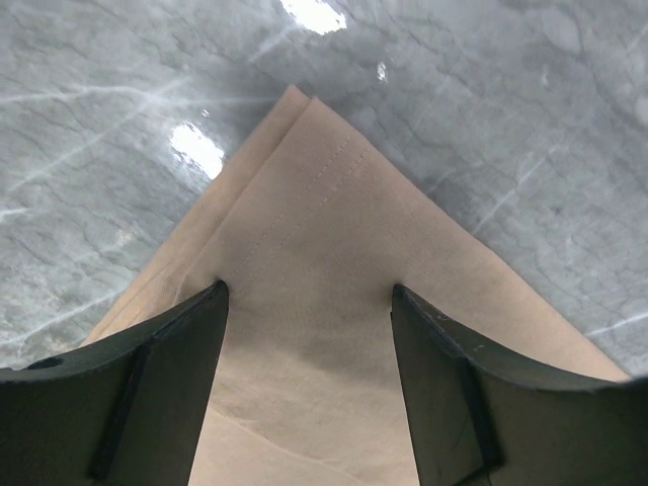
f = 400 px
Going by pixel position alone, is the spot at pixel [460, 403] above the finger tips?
No.

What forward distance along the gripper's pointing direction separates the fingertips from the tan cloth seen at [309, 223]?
The forward distance from the fingertips along the approach axis to the tan cloth seen at [309, 223] is 0.017 meters.

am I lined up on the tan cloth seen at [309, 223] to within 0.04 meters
yes

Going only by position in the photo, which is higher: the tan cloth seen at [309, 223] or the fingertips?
In the photo, the tan cloth seen at [309, 223] appears higher than the fingertips.

